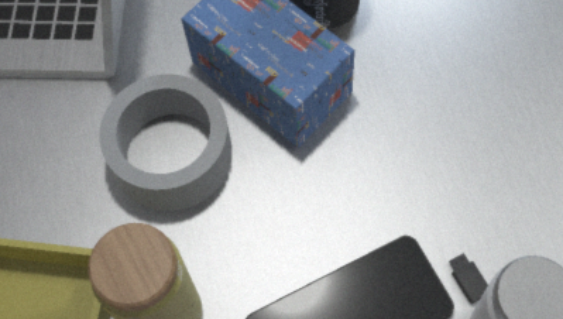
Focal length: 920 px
is the phone at (347, 318) further away than 100 cm from cam
Options: No | Yes
No
Who's closer to the camera, the spot at pixel (26, 44) or the spot at pixel (178, 308)?
Options: the spot at pixel (178, 308) | the spot at pixel (26, 44)
the spot at pixel (178, 308)
What distance separates the spot at pixel (387, 278) from the phone at (347, 318)?
Options: 3 cm | 4 cm | 1 cm | 2 cm
4 cm
Distance of the spot at pixel (318, 305) from the lens?
Options: 73 cm | 25 cm | 15 cm | 42 cm
73 cm
What distance separates the spot at pixel (452, 62) from the camera?
Options: 82 cm | 28 cm | 17 cm | 48 cm
82 cm
How far off is the spot at pixel (264, 315) from whoever took this picture?
Options: 72 cm | 15 cm | 33 cm | 7 cm
72 cm
